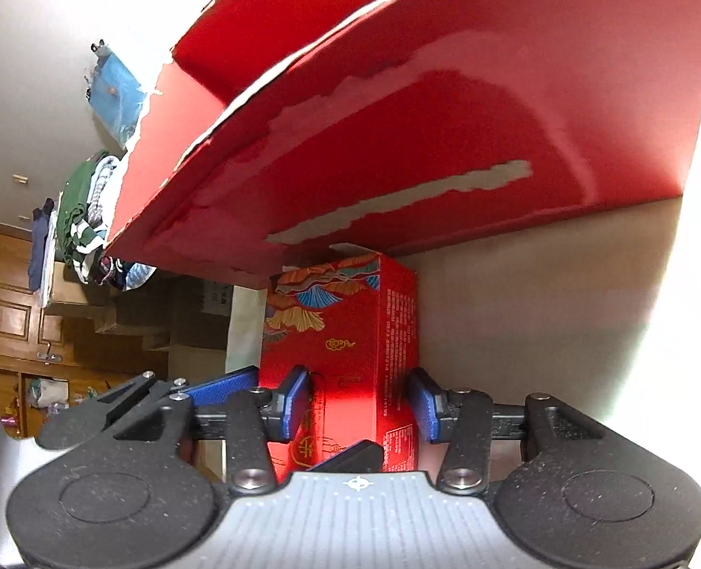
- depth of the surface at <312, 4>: 20.2 centimetres
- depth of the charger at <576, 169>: No charger visible
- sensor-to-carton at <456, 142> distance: 9.3 centimetres
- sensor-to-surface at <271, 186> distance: 11.8 centimetres
